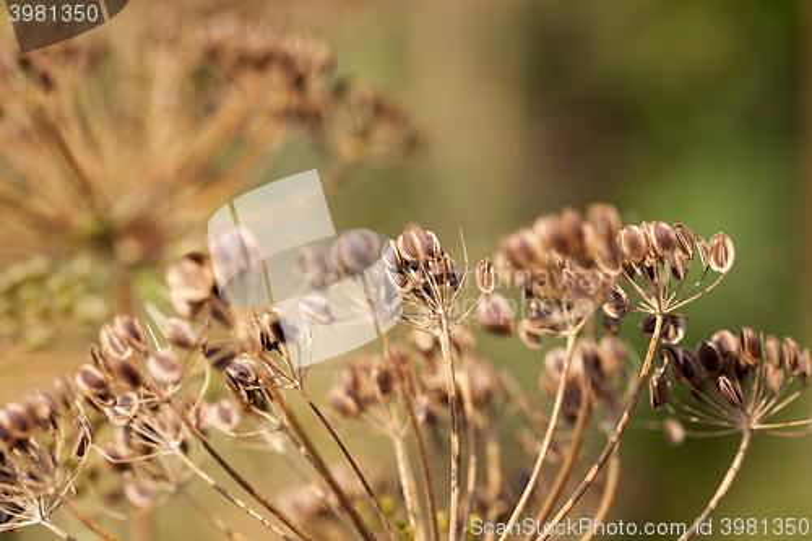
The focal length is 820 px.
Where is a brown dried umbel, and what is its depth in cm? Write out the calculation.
Position in the image: (562, 268)
Edge pixels: (520, 335), (601, 205)
Size in pixels = √((601 − 520)² + (335 − 205)²) = 153 px
True size ≈ 1.9 cm
Depth = focal length × true size / size in pixels = 820 × 1.9 / 153 = 10.2 cm
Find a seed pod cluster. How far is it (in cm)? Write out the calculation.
Position in the image: (424, 270)
Edge pixels: (385, 244), (491, 286)
Size in pixels = √((491 − 385)² + (286 − 244)²) = 114 px
True size ≈ 1.4 cm
Depth = focal length × true size / size in pixels = 820 × 1.4 / 114 = 10.1 cm
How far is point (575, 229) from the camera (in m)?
0.10
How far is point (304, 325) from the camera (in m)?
0.10
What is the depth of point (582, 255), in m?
0.10
